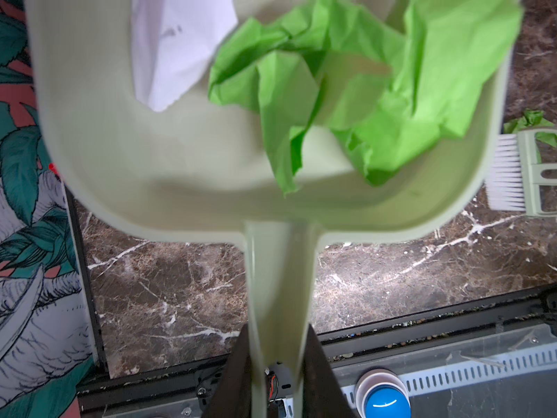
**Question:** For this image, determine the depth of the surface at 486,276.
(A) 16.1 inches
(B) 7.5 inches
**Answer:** A

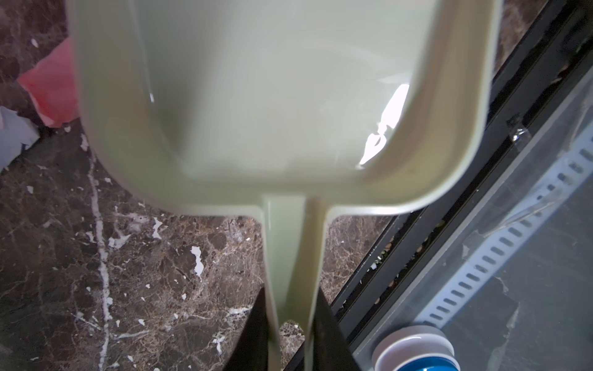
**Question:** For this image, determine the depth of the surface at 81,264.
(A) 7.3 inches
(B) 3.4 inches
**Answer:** A

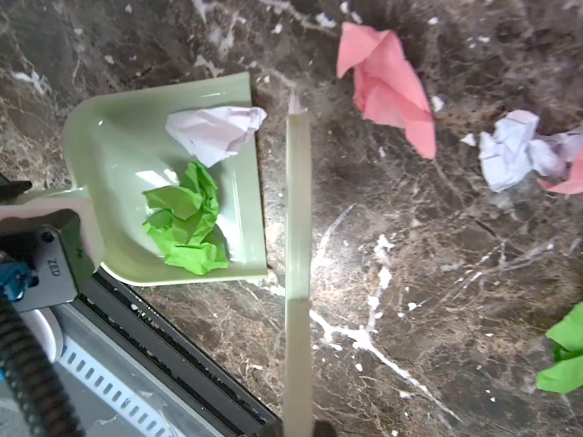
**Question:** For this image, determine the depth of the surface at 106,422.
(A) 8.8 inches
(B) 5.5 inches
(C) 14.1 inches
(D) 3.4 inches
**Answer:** C

